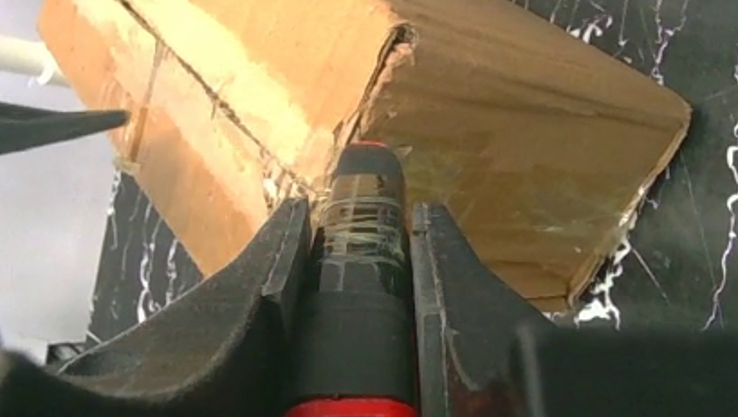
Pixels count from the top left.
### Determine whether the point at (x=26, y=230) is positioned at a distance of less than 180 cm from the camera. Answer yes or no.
Yes

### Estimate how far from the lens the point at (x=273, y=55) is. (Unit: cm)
Around 29.0 cm.

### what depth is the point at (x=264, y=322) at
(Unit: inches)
The point at (x=264, y=322) sits about 3.8 in away.

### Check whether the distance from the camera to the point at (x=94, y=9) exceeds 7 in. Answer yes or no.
Yes

